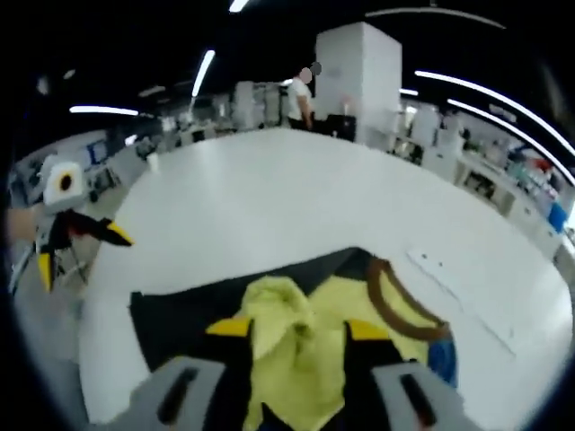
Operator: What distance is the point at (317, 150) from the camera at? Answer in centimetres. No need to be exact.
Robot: 80
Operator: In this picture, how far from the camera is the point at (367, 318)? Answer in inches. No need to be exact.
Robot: 7
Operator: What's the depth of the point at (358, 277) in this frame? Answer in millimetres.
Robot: 232
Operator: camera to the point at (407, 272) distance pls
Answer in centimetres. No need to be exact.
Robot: 24
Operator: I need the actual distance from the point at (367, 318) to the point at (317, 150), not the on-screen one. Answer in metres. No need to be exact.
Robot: 0.77
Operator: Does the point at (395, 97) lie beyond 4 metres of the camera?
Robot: No
